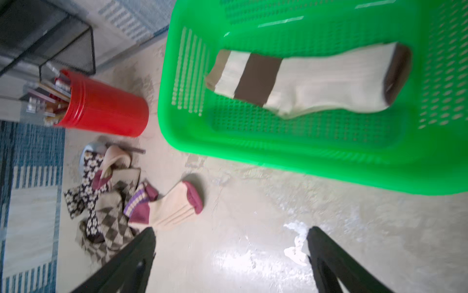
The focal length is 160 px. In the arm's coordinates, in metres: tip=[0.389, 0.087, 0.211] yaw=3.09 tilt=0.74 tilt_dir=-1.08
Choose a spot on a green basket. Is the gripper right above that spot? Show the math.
Green basket: at (398, 149)
Spot straight below the gripper: (283, 196)
Error right in the image ≈ 0.149 m
Error up in the image ≈ 0.065 m
Image right, in the arm's axes = (cos(yaw), sin(yaw)) = (cos(3.09), sin(3.09)) = (-0.999, 0.052)
Image up, in the arm's axes = (-sin(yaw), cos(yaw)) = (-0.052, -0.999)
Move = error right · image right + error up · image up = 0.149 · (-0.999, 0.052) + 0.065 · (-0.052, -0.999) = (-0.152, -0.057) m
Goal = tip + move = (0.389, 0.087) + (-0.152, -0.057) = (0.237, 0.030) m
Distance to move = √((-0.152)² + (-0.057)²) = 0.162 m
Lined up (within 0.02 m)? 0.162 ≥ 0.02, so no
